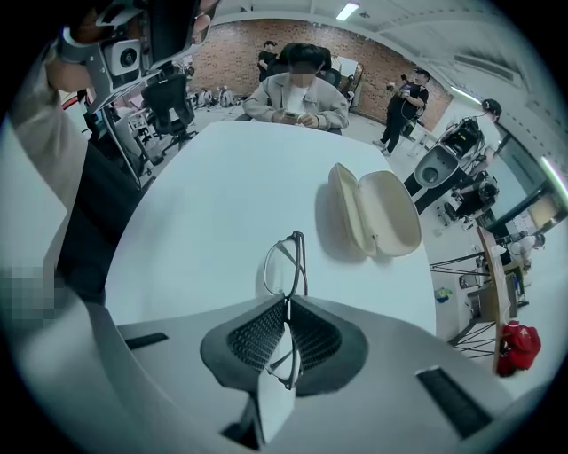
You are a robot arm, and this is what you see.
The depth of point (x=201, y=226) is 7.4 inches.
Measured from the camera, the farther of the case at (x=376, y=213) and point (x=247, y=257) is the case at (x=376, y=213).
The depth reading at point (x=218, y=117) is 86.2 inches.
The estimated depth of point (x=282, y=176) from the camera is 10.0 inches.
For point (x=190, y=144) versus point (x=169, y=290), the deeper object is point (x=190, y=144).
